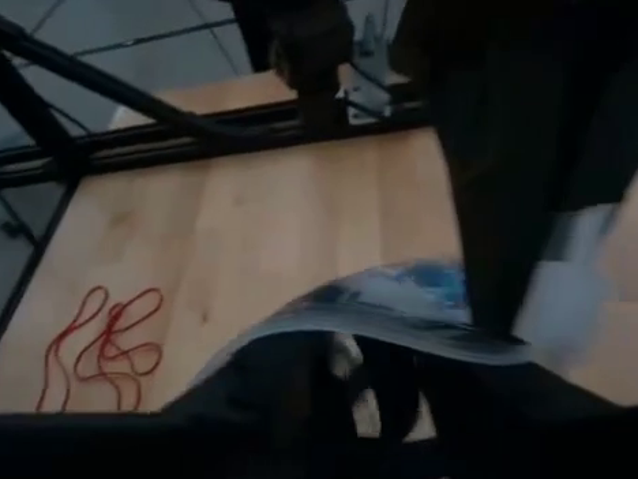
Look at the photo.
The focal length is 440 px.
> Does the point at (38, 23) appear closer to the camera than the point at (427, 26) in this picture? Answer in JSON.
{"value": false}
> How far off is the point at (127, 257) from whoever took this picture, in centimeters? Answer in JSON.
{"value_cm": 52}
> Range to the point at (188, 191), in centimeters? Answer in JSON.
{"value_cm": 56}
> What depth does the camera see the point at (596, 229) at, in centimeters? Answer in JSON.
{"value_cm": 8}
> does the camera sit more than 100 centimeters from the point at (232, 311)
Answer in JSON.
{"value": false}
> Where along the depth axis is the point at (177, 390), counting from the camera, in centimeters? Answer in JSON.
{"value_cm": 40}
> need distance the point at (188, 191) to the point at (127, 257)
Report lengths in centimeters. Answer in JSON.
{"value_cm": 11}
